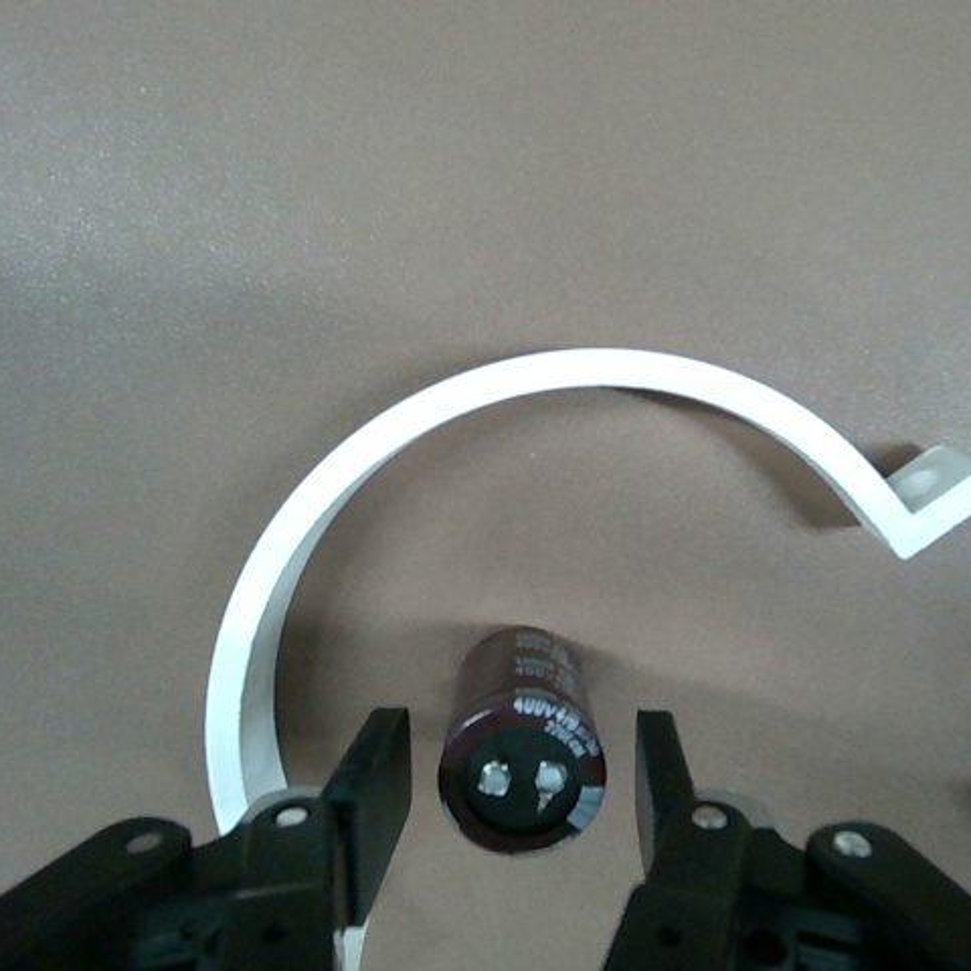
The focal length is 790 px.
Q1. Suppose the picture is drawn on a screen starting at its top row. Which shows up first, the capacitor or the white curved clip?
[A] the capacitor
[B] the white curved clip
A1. [B]

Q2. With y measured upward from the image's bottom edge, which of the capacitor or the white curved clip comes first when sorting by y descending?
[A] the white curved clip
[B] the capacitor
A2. [A]

